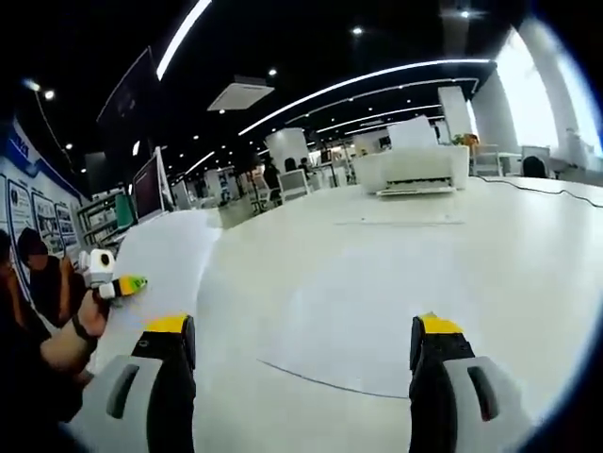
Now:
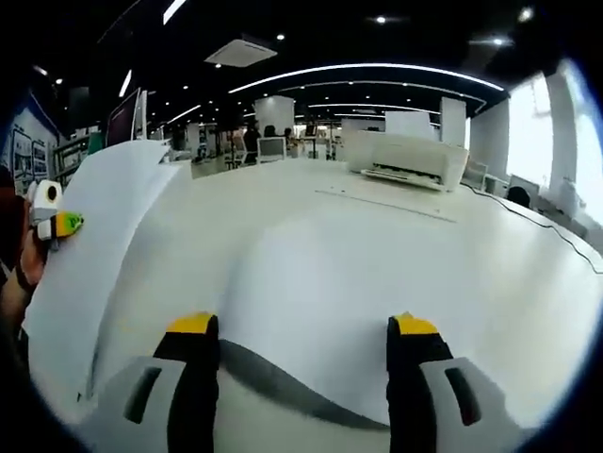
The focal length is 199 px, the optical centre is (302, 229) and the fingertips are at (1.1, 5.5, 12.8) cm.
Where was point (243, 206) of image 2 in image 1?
[279, 251]
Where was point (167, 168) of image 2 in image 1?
[210, 231]
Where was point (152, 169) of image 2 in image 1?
[199, 236]
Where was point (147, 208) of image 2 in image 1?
[203, 266]
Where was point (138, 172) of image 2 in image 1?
[187, 239]
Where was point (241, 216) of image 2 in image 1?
[279, 261]
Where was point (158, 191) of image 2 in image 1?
[208, 251]
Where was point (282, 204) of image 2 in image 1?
[311, 243]
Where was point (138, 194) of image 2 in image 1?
[193, 257]
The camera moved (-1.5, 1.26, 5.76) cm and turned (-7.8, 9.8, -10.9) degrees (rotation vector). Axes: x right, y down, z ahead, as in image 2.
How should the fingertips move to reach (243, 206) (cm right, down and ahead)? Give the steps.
Match in image 1: (279, 251)
Lens distortion: small
Without the rotation = (279, 251) rotated by (7.8, -9.8, 10.9) degrees = (242, 216)
Shift in y = 216 - 206 = 10 px
Pixels from centre = 216 - 229 = -13 px
Depth = (focal length * move down - pixels from centre * move ahead) / shift = (199 * 1.26 - (-13) * 5.76) / 10 = (250.74 - (-74.88)) / 10 = 325.62 / 10 = 32.6 cm
Right of the camera ~ -9.9 cm
Down from the camera ~ -3.9 cm
Offset = (right, down, depth) - fingertips = (-9.9, -3.9, 32.6) - (1.1, 5.5, 12.8) = (-11.0, -9.4, 19.8) cm
Between the fingers? no
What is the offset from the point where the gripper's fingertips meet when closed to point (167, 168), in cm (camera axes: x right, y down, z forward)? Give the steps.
Match in image 1: (210, 231)
Lens distortion: too large to triangulate
Estimated depth ~ 20.2 cm
Right of the camera ~ -17.1 cm
Down from the camera ~ -7.7 cm
Offset = (right, down, depth) - fingertips = (-17.1, -7.7, 20.2) - (1.1, 5.5, 12.8) = (-18.2, -13.2, 7.4) cm
Between the fingers? no
